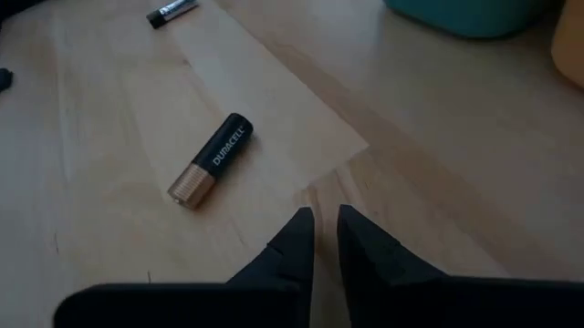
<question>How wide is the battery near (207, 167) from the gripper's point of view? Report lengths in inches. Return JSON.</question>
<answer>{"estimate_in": 0.5}</answer>
